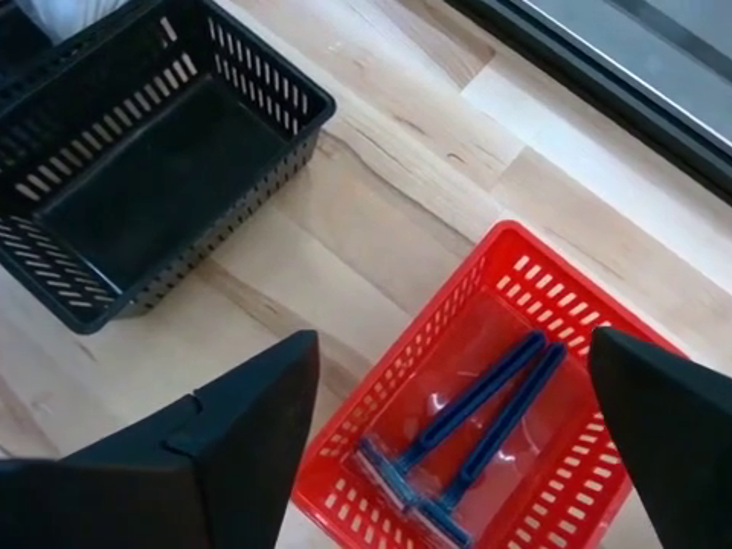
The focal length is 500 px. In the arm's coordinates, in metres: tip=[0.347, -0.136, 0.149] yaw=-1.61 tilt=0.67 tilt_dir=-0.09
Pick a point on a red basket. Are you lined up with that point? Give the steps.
Red basket: pixel (514, 290)
Going straight down, the gripper lands at: (426, 401)
Offset right in the image ≈ 0.047 m
Offset up in the image ≈ 0.057 m
Image right, in the arm's axes = (cos(yaw), sin(yaw)) = (cos(-1.61), sin(-1.61)) = (-0.039, -0.999)
Image up, in the arm's axes = (-sin(yaw), cos(yaw)) = (0.999, -0.039)
Move = offset right * image right + offset up * image up = 0.047 * (-0.039, -0.999) + 0.057 * (0.999, -0.039) = (0.055, -0.049) m
New position = tip + move = (0.347, -0.136) + (0.055, -0.049) = (0.402, -0.185) m
Distance to move = sqrt(0.055^2 + (-0.049)^2) = 0.074 m
Lined up (within 0.02 m)? 0.074 >= 0.02, so no
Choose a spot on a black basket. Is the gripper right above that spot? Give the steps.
Black basket: pixel (110, 177)
Going straight down, the gripper lands at: (426, 401)
Offset right in the image ≈ -0.177 m
Offset up in the image ≈ 0.119 m
Image right, in the arm's axes = (cos(yaw), sin(yaw)) = (cos(-1.61), sin(-1.61)) = (-0.039, -0.999)
Image up, in the arm's axes = (-sin(yaw), cos(yaw)) = (0.999, -0.039)
Move = offset right * image right + offset up * image up = -0.177 * (-0.039, -0.999) + 0.119 * (0.999, -0.039) = (0.126, 0.172) m
New position = tip + move = (0.347, -0.136) + (0.126, 0.172) = (0.473, 0.036) m
Distance to move = sqrt(0.126^2 + 0.172^2) = 0.213 m
Lined up (within 0.02 m)? 0.213 >= 0.02, so no
